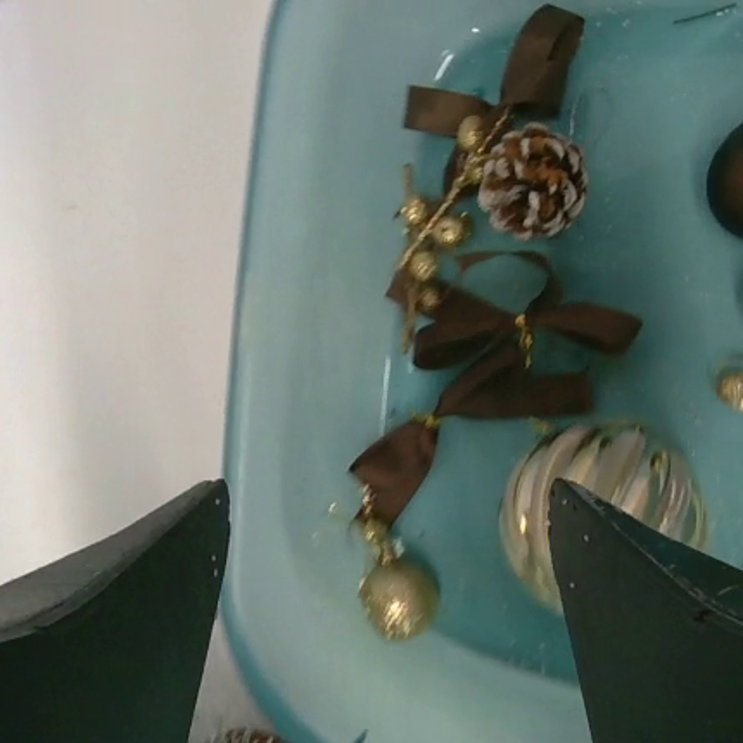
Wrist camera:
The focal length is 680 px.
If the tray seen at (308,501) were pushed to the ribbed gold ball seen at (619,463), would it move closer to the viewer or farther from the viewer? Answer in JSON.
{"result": "closer"}
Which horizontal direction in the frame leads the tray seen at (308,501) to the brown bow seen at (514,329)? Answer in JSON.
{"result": "right"}
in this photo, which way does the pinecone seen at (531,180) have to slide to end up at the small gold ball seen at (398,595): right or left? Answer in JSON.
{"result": "left"}
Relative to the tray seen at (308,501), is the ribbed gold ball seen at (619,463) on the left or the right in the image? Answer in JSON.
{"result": "right"}
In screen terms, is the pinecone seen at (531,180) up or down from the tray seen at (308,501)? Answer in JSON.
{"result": "up"}
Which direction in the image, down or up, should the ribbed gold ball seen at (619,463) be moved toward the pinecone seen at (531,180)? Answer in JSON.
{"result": "up"}
